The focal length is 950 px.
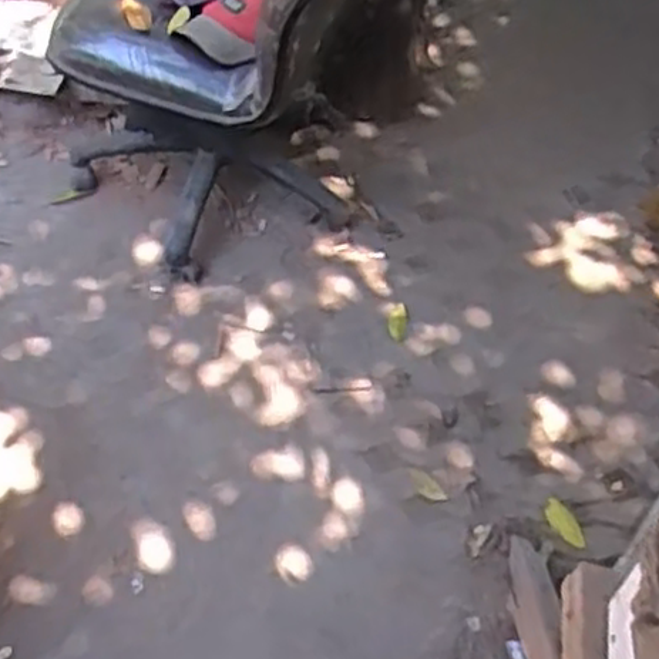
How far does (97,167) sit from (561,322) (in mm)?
962

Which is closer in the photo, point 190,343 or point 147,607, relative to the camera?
point 147,607

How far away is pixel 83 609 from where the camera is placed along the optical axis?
4.679 ft

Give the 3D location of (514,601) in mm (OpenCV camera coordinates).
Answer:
(258, 379, 1459)

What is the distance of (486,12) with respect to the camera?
2.49 metres

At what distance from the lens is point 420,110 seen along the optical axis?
2128 millimetres

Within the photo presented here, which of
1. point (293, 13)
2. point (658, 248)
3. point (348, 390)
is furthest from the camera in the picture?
point (658, 248)

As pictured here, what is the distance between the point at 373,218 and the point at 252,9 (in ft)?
1.78

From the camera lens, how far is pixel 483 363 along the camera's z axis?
1.74m

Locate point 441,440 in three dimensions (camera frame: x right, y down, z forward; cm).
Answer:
(18.0, 17.5, 162.2)

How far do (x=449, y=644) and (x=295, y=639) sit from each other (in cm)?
21.4

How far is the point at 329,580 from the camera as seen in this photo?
4.849ft

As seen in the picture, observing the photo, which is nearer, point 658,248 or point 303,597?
point 303,597

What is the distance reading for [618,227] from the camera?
1.93 meters

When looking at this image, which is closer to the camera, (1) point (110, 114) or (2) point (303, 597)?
(2) point (303, 597)

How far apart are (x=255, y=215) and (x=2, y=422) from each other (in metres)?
0.64

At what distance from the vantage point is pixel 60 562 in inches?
57.33

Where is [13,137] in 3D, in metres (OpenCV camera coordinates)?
(-0.701, -0.424, 2.013)

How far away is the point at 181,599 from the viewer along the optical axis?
1.45 metres

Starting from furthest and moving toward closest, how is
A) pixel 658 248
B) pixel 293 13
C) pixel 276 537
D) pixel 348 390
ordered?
pixel 658 248 > pixel 348 390 > pixel 276 537 > pixel 293 13

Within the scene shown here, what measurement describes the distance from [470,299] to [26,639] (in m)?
0.95

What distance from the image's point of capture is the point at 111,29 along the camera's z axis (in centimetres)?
160.2

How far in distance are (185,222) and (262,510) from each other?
1.925ft
